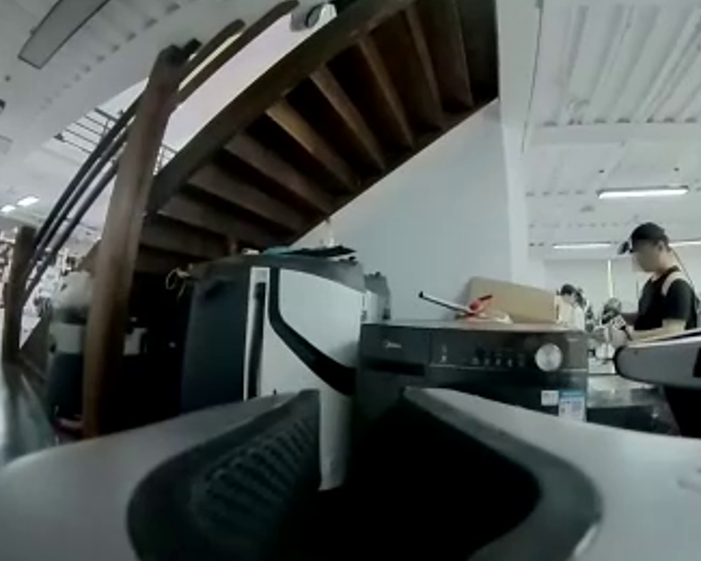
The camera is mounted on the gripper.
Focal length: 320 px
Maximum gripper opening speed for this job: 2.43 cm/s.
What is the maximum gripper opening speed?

The maximum gripper opening speed is 2.43 cm/s.

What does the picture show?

An indoor workspace with a dark wooden staircase, a dark appliance with a round knob, a black and white machine, and a person in a black cap at the right, seen past the gripper.

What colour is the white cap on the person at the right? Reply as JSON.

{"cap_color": "black", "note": "the cap is not white"}

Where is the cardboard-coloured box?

It is on top of the dark appliance with the round knob.

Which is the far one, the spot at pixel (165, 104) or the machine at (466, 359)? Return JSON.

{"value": "spot at pixel (165, 104)"}

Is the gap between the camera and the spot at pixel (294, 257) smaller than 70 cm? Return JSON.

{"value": false}

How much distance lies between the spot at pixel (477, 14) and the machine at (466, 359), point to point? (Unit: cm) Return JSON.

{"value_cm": 191}

